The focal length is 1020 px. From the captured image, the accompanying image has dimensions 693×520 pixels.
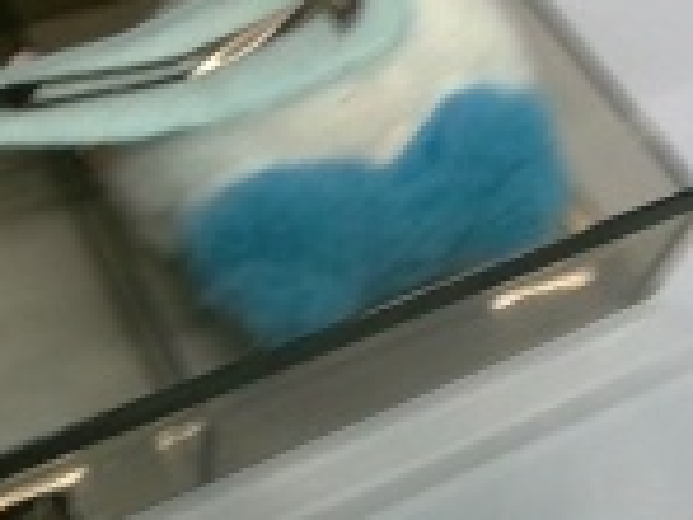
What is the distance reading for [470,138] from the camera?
0.459ft

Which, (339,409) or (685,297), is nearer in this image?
(339,409)

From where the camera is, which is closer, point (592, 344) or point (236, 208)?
point (236, 208)

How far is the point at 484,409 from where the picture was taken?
152 mm

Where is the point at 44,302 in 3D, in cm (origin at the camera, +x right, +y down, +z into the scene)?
(-4.6, 0.6, 15.3)

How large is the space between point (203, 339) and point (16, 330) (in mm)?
28

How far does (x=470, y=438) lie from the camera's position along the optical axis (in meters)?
0.15

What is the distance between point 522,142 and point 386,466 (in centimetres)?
4.9

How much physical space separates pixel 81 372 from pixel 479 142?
6.6cm

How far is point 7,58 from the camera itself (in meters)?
0.18

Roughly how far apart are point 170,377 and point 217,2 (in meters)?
0.05

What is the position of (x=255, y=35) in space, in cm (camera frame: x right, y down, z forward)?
(-1.3, -3.1, 14.0)

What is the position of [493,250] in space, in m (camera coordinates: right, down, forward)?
(0.020, -0.001, 0.142)

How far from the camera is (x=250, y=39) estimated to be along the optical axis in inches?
5.50

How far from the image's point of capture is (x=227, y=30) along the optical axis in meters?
0.14

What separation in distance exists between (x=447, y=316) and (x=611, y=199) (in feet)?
0.20

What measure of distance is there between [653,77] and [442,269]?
83 millimetres

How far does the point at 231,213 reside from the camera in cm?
13.4

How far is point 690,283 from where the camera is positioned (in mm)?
171

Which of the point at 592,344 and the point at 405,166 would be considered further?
the point at 592,344

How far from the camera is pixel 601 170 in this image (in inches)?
7.21
